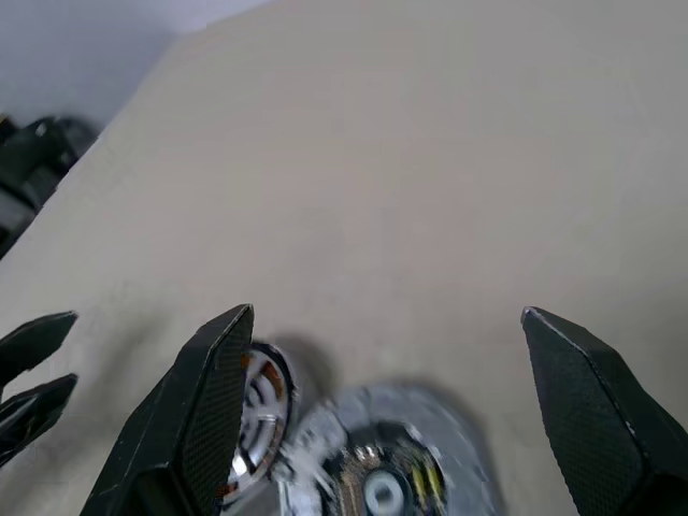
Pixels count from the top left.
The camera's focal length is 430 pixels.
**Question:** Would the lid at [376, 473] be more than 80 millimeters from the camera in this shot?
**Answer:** yep

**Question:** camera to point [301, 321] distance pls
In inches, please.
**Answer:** about 9.9 inches

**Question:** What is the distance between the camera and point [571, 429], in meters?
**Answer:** about 0.080 meters

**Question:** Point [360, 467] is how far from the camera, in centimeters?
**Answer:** about 17.2 centimeters

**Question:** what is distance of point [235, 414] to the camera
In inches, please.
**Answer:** about 3.5 inches

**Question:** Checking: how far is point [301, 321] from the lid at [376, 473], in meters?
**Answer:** about 0.102 meters

